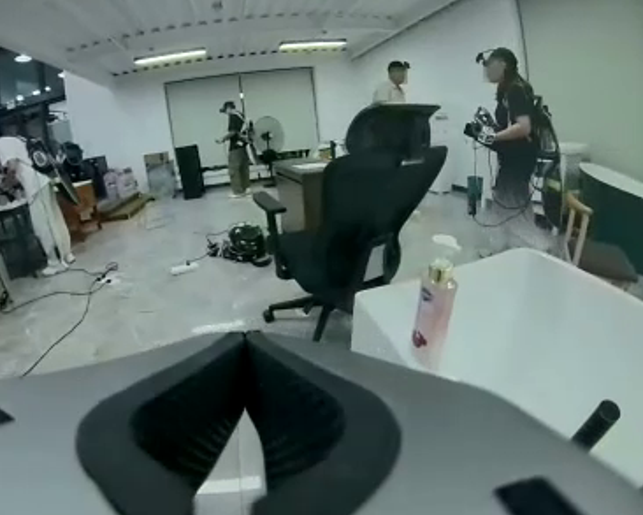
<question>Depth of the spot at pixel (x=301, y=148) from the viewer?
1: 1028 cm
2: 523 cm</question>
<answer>2</answer>
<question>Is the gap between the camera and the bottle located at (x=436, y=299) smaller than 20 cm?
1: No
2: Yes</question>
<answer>1</answer>
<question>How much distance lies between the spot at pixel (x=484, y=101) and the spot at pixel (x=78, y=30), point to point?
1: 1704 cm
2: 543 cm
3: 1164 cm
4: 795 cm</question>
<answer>2</answer>
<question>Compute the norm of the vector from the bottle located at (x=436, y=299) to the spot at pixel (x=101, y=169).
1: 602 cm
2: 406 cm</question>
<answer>1</answer>
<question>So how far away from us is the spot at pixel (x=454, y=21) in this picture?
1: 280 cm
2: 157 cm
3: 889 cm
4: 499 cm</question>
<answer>1</answer>
